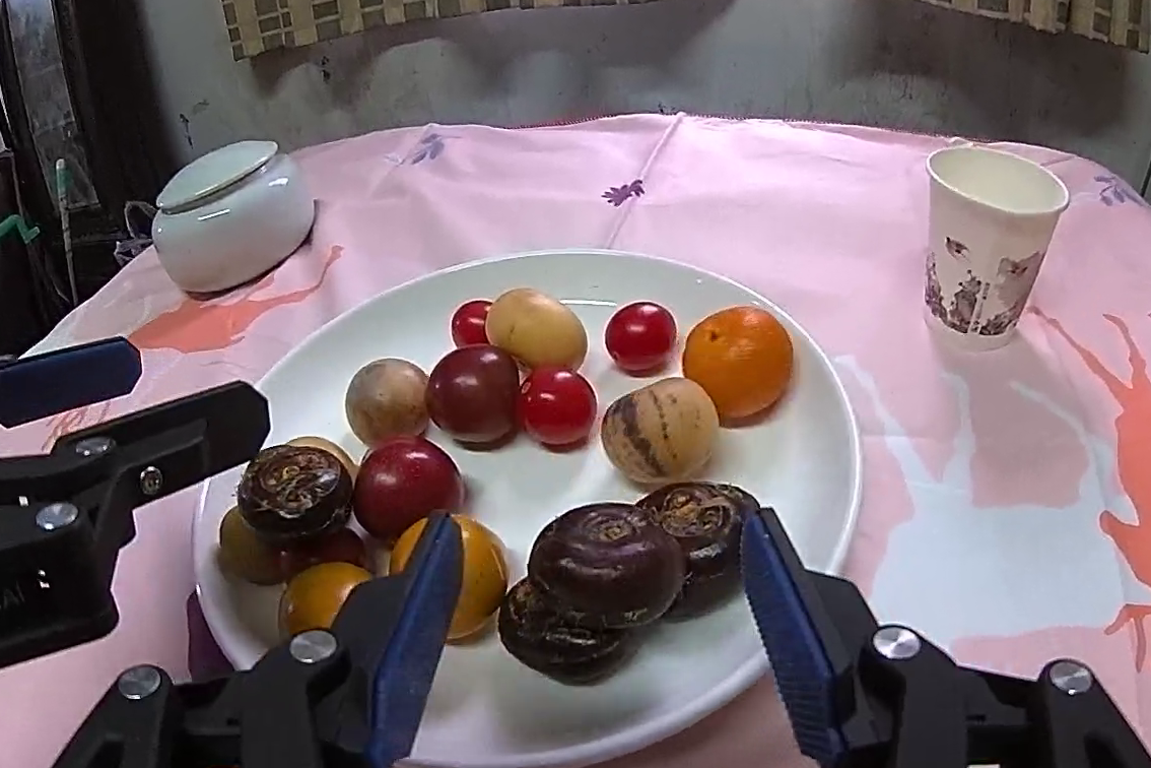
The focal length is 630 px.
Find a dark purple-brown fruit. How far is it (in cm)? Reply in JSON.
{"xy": [605, 562], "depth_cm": 15.6}
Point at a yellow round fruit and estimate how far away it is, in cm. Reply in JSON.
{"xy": [312, 598], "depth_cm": 15.6}
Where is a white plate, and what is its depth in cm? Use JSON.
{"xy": [498, 717], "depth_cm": 16.2}
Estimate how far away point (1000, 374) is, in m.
0.254
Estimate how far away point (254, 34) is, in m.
0.925
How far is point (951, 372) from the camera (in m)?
0.261
